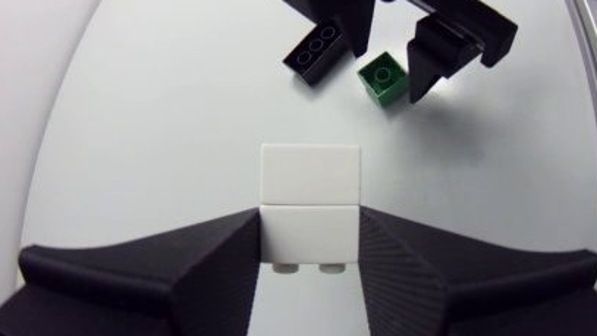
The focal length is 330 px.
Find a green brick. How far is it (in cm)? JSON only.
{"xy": [383, 75], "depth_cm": 26.6}
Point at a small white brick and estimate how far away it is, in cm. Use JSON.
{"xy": [308, 232], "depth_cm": 10.2}
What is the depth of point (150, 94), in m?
0.41
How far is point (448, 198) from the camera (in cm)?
22.2
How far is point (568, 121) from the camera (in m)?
0.20
